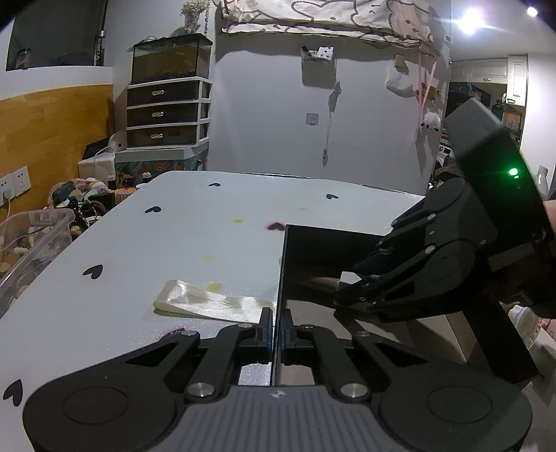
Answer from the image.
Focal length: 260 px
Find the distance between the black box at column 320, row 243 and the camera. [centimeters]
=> 24.4 centimeters, roughly.
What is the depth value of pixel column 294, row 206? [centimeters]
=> It's roughly 46.1 centimeters from the lens.
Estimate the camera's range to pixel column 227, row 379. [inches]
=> Somewhere near 2.4 inches.
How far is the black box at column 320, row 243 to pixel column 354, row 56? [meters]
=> Around 1.093 meters, point to point.
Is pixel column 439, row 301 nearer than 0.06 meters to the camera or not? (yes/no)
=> No.
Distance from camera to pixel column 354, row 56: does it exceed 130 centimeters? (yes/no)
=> No.
